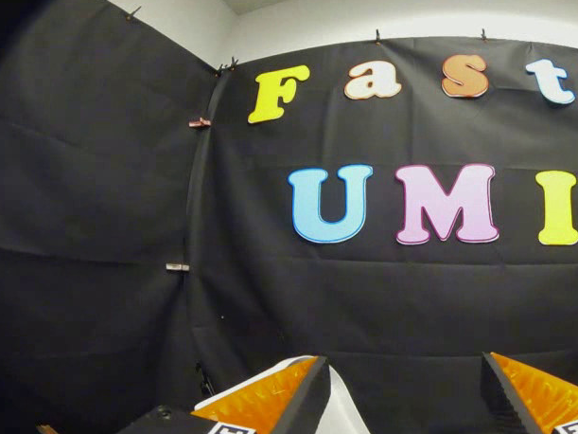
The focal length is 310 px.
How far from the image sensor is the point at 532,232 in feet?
2.586

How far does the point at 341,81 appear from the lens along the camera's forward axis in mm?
1325

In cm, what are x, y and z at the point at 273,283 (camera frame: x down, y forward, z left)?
(27.4, 112.5, 6.5)

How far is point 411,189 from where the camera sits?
1.011m

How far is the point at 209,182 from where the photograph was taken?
1.401m

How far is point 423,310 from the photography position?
89.0 cm

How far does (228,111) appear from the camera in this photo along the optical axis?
153.9 cm

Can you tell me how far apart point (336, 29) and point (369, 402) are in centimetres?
216.6

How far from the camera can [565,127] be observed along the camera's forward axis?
0.825 metres

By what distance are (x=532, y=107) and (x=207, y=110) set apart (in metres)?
1.607

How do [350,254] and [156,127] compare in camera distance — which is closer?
[350,254]

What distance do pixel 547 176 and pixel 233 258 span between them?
1.264 metres

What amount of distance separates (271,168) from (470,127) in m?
0.815

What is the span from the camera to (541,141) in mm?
856

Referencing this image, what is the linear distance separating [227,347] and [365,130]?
116.9cm

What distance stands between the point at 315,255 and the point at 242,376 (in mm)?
704

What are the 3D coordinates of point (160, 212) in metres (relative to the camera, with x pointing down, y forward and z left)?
(-0.028, 1.253, 0.562)

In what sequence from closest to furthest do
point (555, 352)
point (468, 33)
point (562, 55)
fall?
point (555, 352), point (562, 55), point (468, 33)

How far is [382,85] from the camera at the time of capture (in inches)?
48.43

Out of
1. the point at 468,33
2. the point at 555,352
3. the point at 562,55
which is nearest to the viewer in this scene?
the point at 555,352

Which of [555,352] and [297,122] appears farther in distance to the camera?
[297,122]

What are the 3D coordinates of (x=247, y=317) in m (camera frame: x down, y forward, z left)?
(0.444, 1.183, 0.190)

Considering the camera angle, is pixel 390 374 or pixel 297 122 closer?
pixel 390 374
